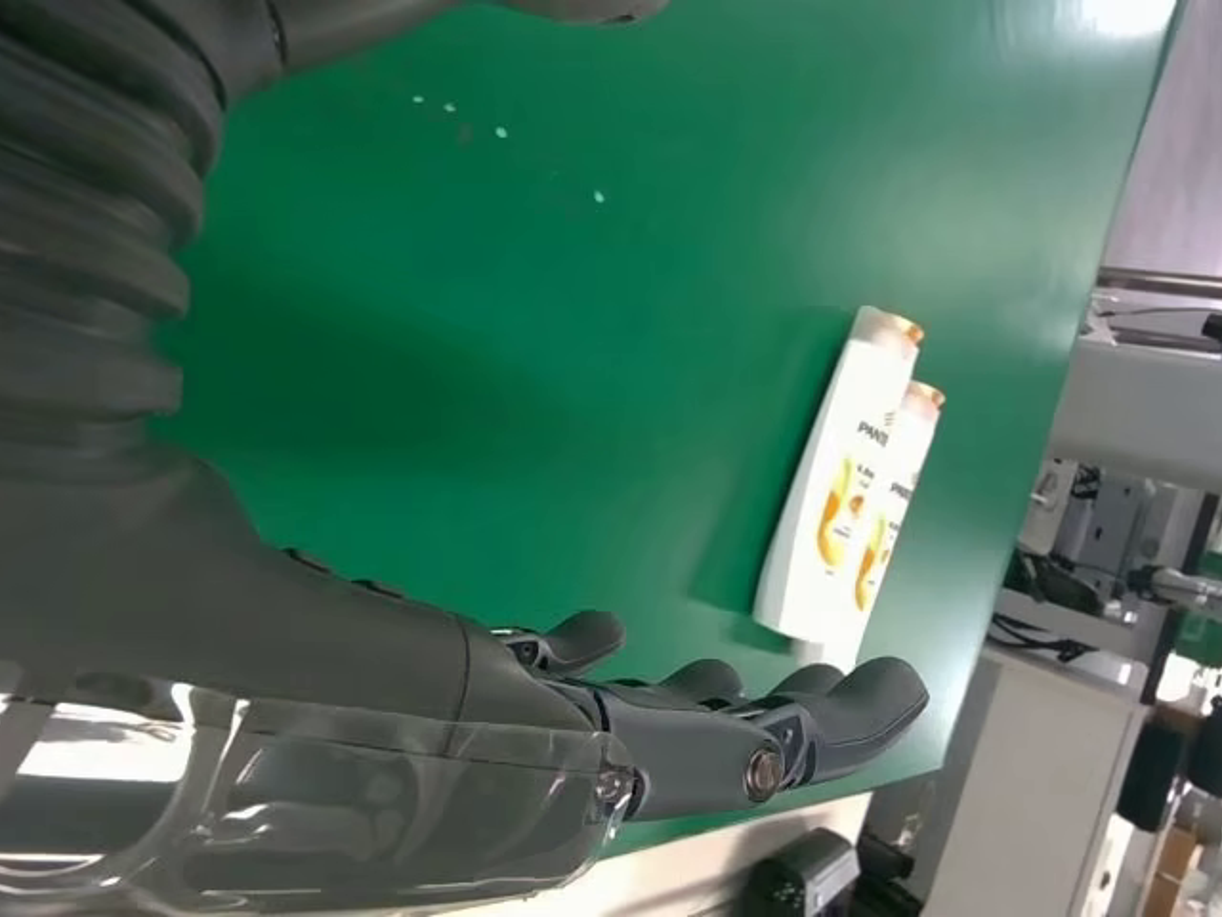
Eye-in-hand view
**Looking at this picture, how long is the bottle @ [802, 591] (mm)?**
~191 millimetres

